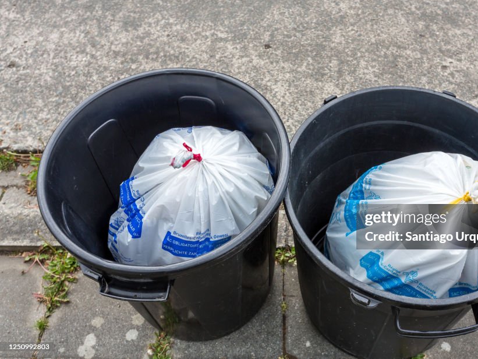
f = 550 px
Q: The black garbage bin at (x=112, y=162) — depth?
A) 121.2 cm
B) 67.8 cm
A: A)
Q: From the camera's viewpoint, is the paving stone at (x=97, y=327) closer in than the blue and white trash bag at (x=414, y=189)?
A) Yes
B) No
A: B)
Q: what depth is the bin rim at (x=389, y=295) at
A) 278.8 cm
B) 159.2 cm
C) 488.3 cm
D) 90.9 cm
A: D)
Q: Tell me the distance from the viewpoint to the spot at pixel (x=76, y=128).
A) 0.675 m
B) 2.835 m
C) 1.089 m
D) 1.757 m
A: C)
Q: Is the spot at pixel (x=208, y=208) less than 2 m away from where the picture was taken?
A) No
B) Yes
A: B)
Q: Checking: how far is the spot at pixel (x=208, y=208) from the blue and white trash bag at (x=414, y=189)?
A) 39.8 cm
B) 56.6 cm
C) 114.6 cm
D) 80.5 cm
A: A)
